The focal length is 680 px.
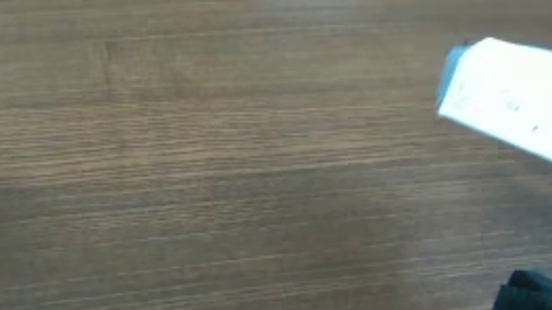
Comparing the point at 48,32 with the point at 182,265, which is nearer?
the point at 182,265

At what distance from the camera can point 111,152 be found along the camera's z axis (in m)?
0.313

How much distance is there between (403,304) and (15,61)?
221 mm

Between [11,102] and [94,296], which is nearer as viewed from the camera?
[94,296]

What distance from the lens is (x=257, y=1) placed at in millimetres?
428

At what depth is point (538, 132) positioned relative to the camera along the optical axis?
0.742 ft

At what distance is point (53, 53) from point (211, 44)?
0.091 metres

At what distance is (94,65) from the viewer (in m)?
0.352

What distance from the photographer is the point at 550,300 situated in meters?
0.093

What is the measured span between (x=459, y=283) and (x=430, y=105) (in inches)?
4.55

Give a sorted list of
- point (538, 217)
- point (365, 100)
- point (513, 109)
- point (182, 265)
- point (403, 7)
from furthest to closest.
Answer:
1. point (403, 7)
2. point (365, 100)
3. point (538, 217)
4. point (182, 265)
5. point (513, 109)

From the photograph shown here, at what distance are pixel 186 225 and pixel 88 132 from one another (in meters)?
0.070

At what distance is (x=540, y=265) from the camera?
32.8 cm

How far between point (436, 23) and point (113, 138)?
236 millimetres

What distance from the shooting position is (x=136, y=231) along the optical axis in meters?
0.286

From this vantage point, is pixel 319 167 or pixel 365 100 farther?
pixel 365 100

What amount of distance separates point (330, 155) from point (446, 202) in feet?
0.188

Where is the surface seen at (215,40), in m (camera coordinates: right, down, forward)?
(-0.035, -0.067, 0.391)

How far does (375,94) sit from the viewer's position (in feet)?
1.270

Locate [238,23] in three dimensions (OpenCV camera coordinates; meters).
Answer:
(-0.023, -0.079, 0.408)

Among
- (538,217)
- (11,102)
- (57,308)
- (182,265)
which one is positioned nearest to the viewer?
(57,308)

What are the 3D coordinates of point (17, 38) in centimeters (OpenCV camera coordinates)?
(-14.3, -6.4, 35.4)

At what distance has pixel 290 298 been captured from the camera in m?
0.284
